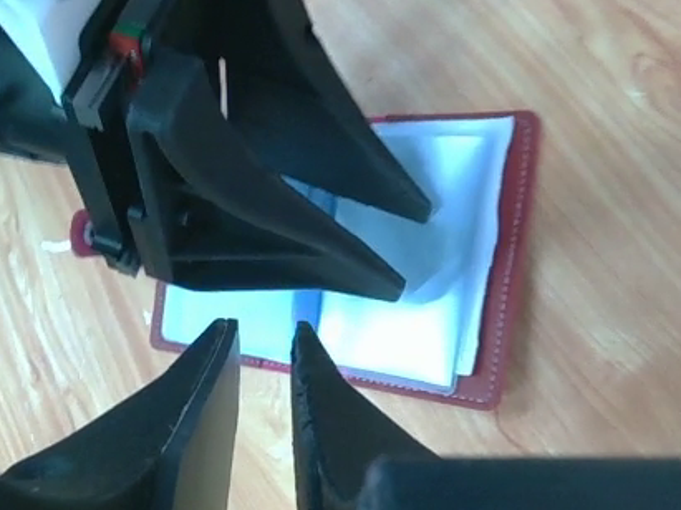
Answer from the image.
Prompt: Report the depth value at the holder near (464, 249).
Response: 0.256m

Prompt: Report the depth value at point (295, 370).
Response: 0.116m

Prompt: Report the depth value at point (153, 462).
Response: 0.076m

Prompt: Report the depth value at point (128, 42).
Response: 0.158m

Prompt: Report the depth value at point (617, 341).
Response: 0.235m

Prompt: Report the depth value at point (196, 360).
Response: 0.117m

